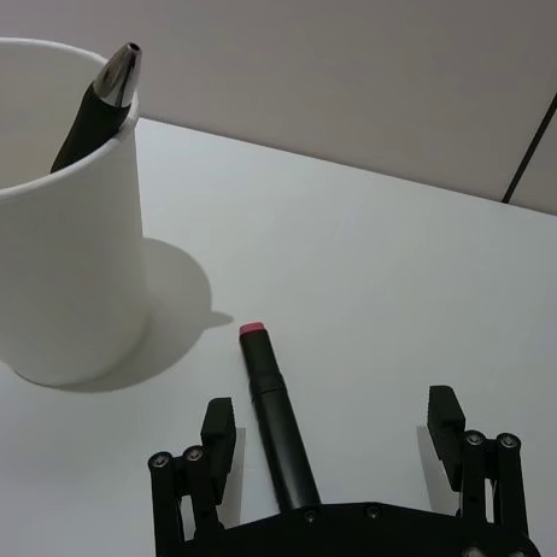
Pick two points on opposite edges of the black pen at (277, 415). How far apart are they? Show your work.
Actual size ≈ 1.6 cm
Edges: (256, 422), (294, 411)
Size in the image = √((294 − 256)² + (422 − 411)²) = 40 px
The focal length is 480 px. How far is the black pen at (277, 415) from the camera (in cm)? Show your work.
Depth = focal length × actual size ÷ size in the image = 480 × 1.6 ÷ 40 = 19.2 cm
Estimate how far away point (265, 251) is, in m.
0.27
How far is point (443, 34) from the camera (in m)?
0.25
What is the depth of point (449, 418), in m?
0.15
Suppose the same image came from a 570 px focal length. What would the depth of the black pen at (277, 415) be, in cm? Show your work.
Depth = focal length × actual size ÷ size in the image = 570 × 1.6 ÷ 40 = 22.8 cm
